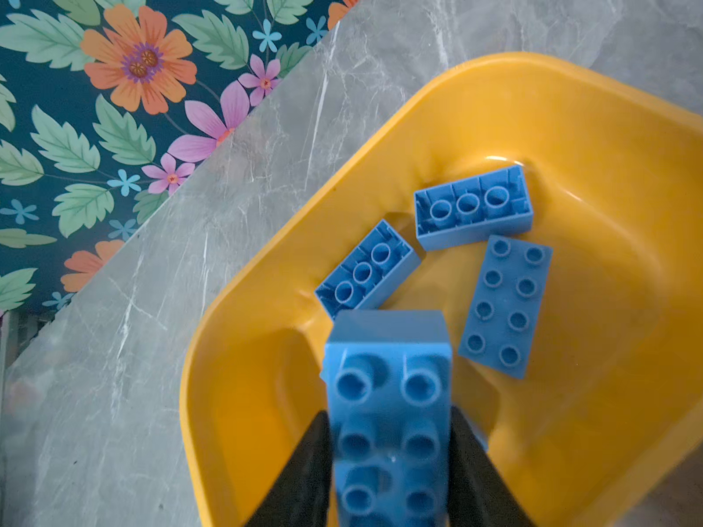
> closer one? the yellow tub at pixel 626,160 / the blue brick at pixel 390,360
(A) the blue brick (B) the yellow tub
A
> closer one? the bricks at pixel 505,305 / the surface at 397,344
(A) the surface at 397,344 (B) the bricks at pixel 505,305
A
> closer one? the surface at 91,332 / the surface at 599,183
(A) the surface at 91,332 (B) the surface at 599,183
B
> closer one? the surface at 585,232 / the surface at 154,355
(A) the surface at 154,355 (B) the surface at 585,232
B
